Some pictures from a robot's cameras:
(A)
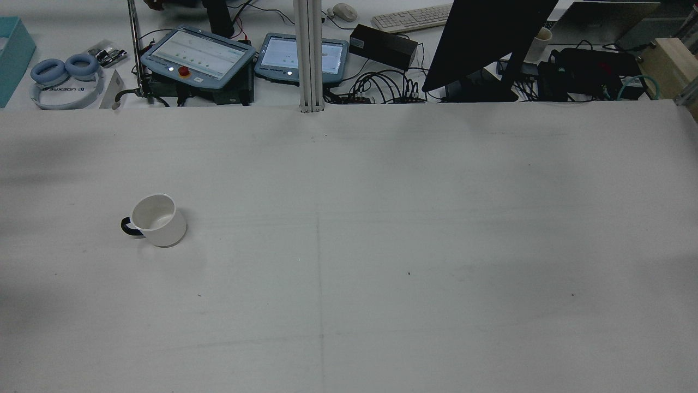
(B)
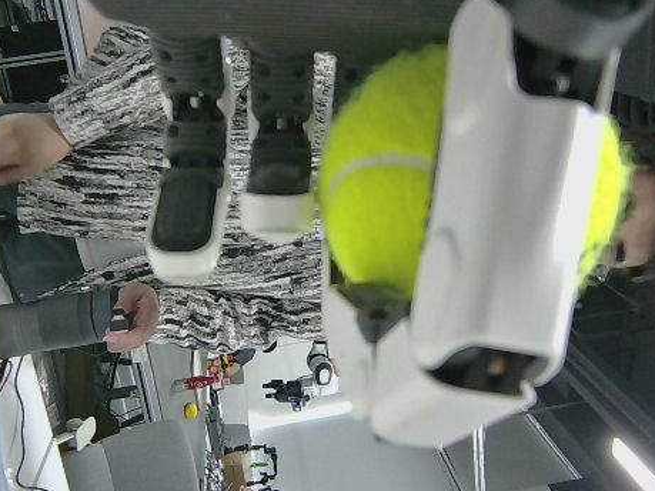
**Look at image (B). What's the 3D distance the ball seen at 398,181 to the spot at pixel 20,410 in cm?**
129.4 centimetres

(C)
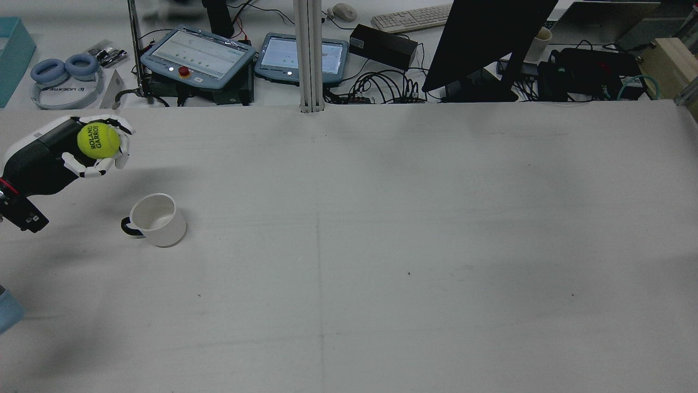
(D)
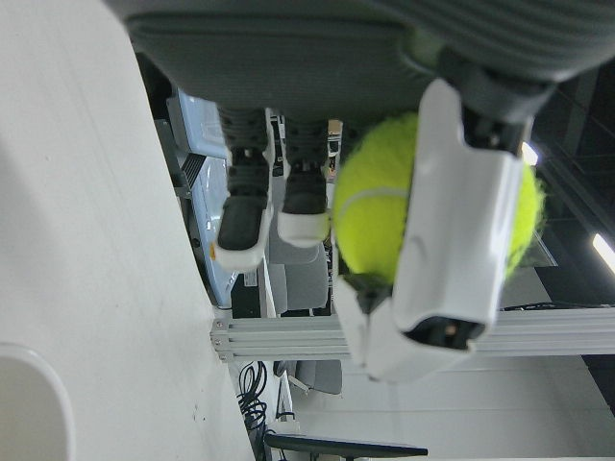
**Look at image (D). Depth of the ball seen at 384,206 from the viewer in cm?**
11.0 centimetres

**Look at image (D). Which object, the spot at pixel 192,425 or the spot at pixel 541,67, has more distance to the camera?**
the spot at pixel 192,425

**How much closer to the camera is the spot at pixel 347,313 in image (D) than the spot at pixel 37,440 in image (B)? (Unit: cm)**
116.6 centimetres

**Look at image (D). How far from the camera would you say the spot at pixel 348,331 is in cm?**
11.3 centimetres

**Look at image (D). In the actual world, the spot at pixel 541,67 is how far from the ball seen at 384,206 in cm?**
5.1 centimetres

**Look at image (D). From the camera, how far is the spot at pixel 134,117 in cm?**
44.3 centimetres

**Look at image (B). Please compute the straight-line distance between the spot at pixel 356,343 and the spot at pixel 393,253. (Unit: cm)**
1.5 centimetres

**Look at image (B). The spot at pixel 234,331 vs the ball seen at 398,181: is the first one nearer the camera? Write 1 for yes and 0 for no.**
0

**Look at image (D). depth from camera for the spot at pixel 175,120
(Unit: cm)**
56.8 centimetres

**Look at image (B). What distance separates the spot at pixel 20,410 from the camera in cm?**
121.1 centimetres

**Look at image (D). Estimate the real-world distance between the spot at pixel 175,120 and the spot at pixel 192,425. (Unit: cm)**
38.7 centimetres

